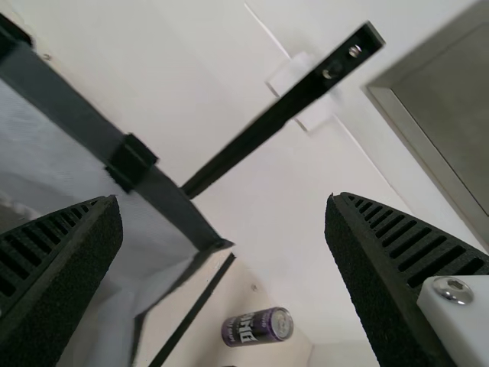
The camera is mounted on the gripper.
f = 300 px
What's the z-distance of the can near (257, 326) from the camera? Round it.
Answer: 21 inches
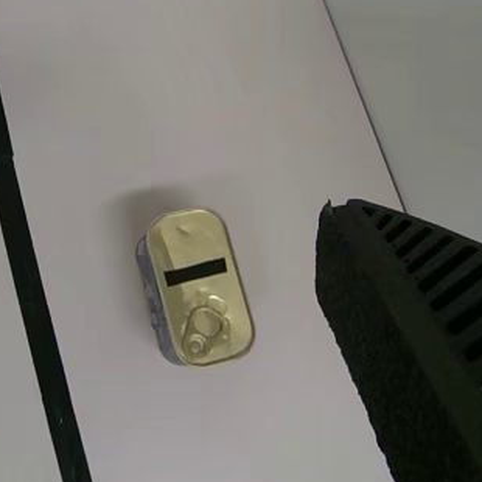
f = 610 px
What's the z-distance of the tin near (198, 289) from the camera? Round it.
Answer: 16 inches
